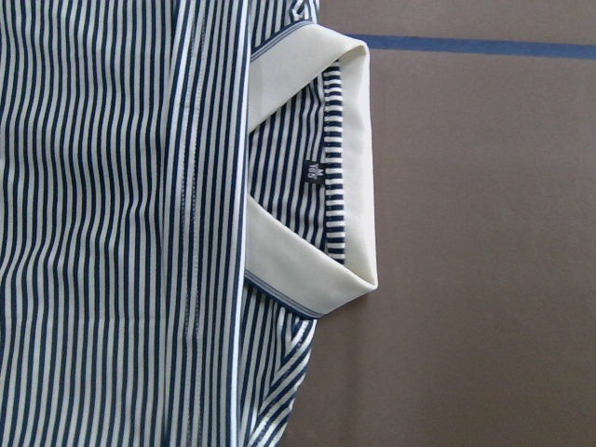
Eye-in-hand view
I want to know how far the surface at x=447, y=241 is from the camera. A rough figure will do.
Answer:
approximately 27 cm
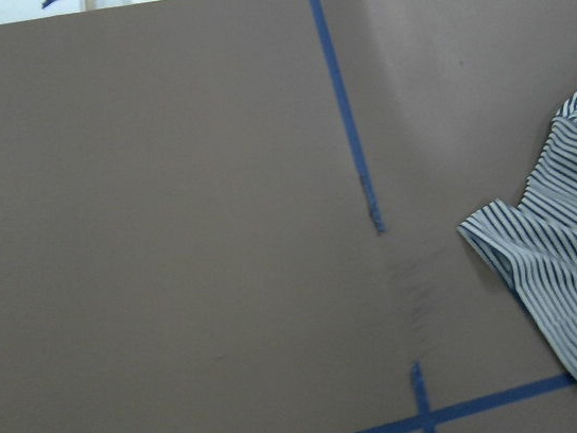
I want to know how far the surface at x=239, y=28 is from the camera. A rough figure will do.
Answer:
approximately 45 cm
